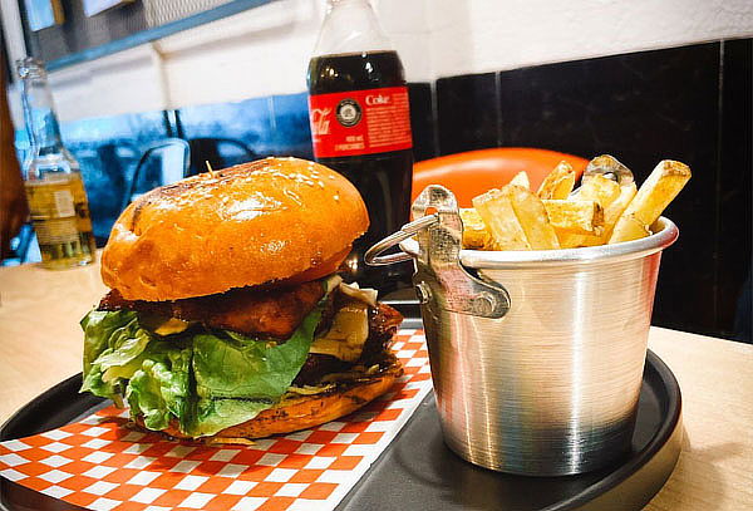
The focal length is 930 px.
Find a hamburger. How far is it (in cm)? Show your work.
Location: (240, 306)
Opposite edges: (84, 352), (373, 291)
Apparent span = sqrt((373 - 84)**2 + (352 - 291)**2) = 295 px
Actual span ~ 11.8 cm
Depth = focal length * actual span / apparent span = 930 * 11.8 / 295 = 37.2 cm
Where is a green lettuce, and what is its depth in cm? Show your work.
Location: (190, 372)
Opposite edges: (84, 364), (295, 374)
Apparent span = sqrt((295 - 84)**2 + (374 - 364)**2) = 211 px
Actual span ~ 8.4 cm
Depth = focal length * actual span / apparent span = 930 * 8.4 / 211 = 37.0 cm
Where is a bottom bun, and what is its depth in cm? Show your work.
Location: (306, 409)
Opposite edges: (138, 424), (402, 372)
Apparent span = sqrt((402 - 138)**2 + (424 - 372)**2) = 269 px
Actual span ~ 10.6 cm
Depth = focal length * actual span / apparent span = 930 * 10.6 / 269 = 36.6 cm
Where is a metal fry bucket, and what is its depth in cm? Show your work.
Location: (532, 342)
Opposite edges: (414, 204), (628, 450)
Apparent span = sqrt((628 - 414)**2 + (450 - 204)**2) = 326 px
Actual span ~ 10.4 cm
Depth = focal length * actual span / apparent span = 930 * 10.4 / 326 = 29.7 cm
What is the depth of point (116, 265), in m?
0.38
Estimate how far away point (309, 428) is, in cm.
37.3
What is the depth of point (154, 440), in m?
0.38
